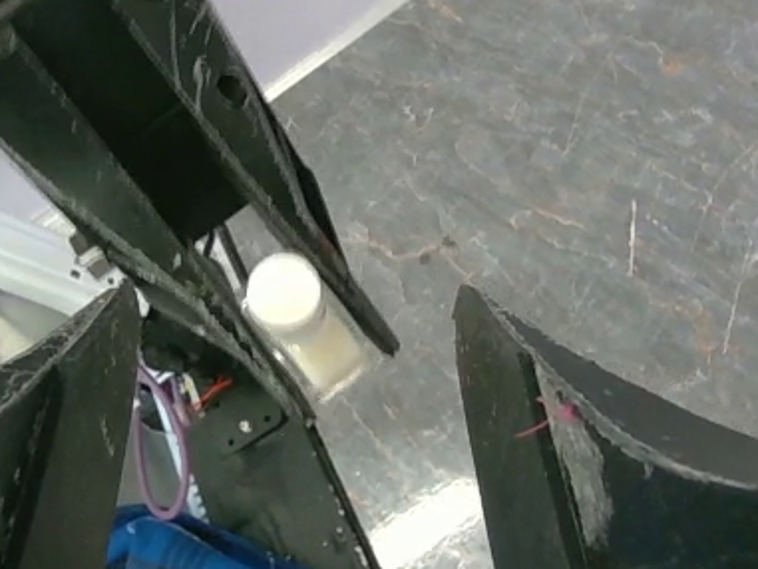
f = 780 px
Question: I'm about to grab the white cap at (283,287). How wide is it? (Unit: mm) Use a full sentence.
Answer: The real width of the white cap at (283,287) is roughly 17 mm.

Question: Camera distance of the white cap at (283,287)? (Unit: mm) Use a full sentence.
Answer: The distance from the camera to the white cap at (283,287) is 167 mm.

